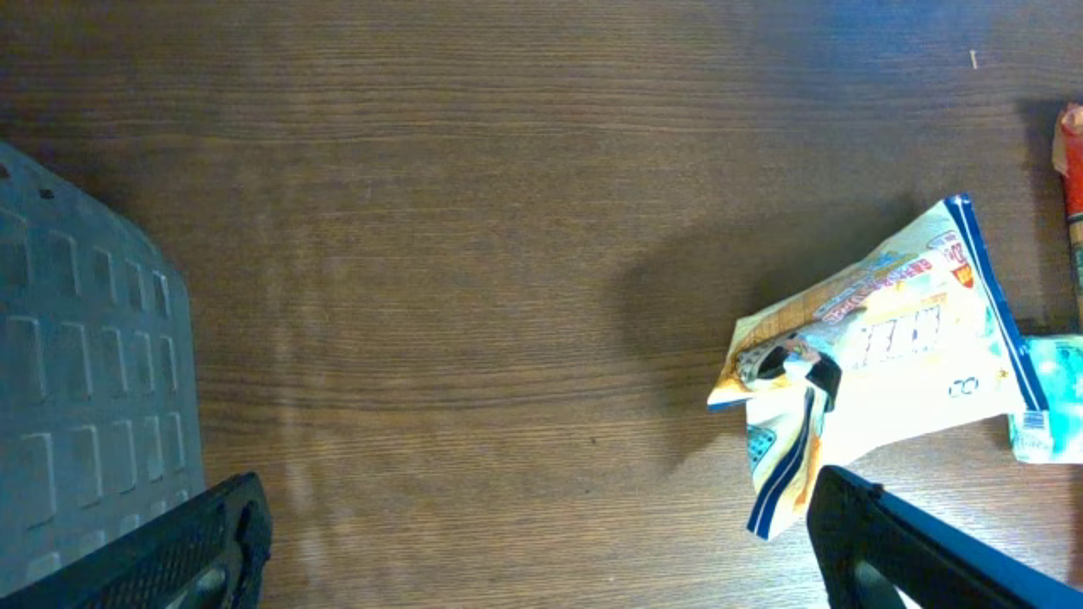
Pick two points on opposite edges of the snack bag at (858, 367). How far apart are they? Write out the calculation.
True span ≈ 17.1 cm
Edge pixels: (747, 421), (1004, 297)
Apparent span = √((1004 − 747)² + (421 − 297)²) = 285 px
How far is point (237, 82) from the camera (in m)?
0.329
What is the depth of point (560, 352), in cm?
32.7
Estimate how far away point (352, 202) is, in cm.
32.7
